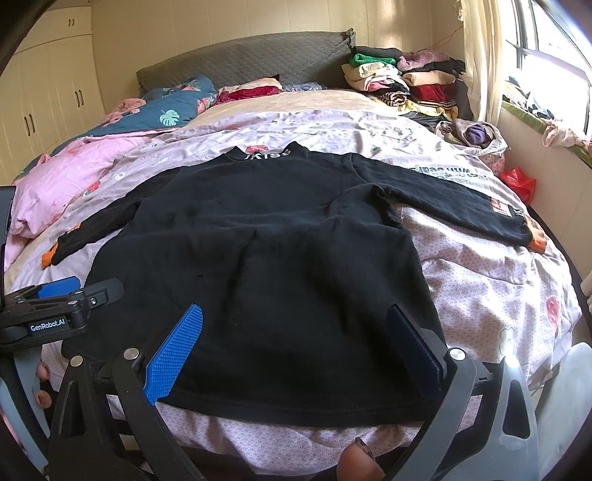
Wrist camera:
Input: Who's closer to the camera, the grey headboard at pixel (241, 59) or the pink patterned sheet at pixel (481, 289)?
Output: the pink patterned sheet
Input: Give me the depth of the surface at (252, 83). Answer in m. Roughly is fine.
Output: 1.54 metres
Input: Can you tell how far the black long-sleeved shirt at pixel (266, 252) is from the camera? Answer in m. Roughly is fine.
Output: 0.23 metres
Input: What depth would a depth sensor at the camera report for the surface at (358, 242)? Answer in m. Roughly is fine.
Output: 0.23 metres
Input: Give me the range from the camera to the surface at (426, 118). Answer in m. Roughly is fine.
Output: 1.31 metres
